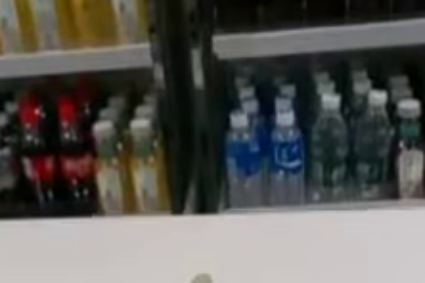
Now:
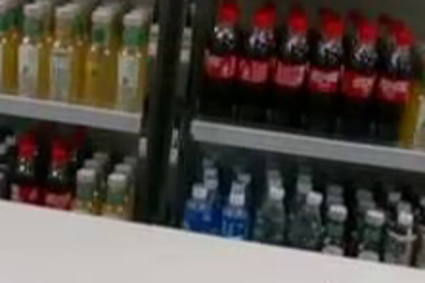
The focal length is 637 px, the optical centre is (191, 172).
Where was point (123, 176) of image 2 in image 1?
[146, 121]
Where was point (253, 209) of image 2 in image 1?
[306, 126]
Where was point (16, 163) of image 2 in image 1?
[22, 132]
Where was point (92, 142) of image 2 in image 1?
[104, 86]
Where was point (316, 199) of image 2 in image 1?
[380, 98]
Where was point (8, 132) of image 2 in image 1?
[7, 98]
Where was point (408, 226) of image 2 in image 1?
out of view
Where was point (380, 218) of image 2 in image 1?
out of view
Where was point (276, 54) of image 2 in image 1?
out of view
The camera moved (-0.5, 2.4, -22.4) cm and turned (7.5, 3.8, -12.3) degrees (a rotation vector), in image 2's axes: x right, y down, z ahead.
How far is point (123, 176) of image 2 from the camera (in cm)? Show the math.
Same point in image 1: (146, 121)
Lens distortion: small
With the camera's turn undone = (146, 121) rotated by (-7.5, -3.8, 12.3) degrees = (107, 191)
Shift in x = 107 − 123 = -16 px
Pixels from centre = 107 − 191 = -84 px
Depth = (focal length × move right − pixels from centre × move ahead) / shift = (637 × (-0.5) − (-84) × (-22.4)) / (-16) = (-318.5 − 1881.6) / (-16) = -2200.1 / (-16) = 137.5 cm
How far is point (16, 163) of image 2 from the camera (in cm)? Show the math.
Same point in image 1: (22, 132)
Lens distortion: small
With the camera's turn undone = (22, 132) rotated by (-7.5, -3.8, 12.3) degrees = (-19, 175)
Shift in x = -19 − 16 = -35 px
Pixels from centre = -19 − 191 = -210 px
Depth = (focal length × move right − pixels from centre × move ahead) / shift = (637 × (-0.5) − (-210) × (-22.4)) / (-35) = (-318.5 − 4704) / (-35) = -5022.5 / (-35) = 143.5 cm
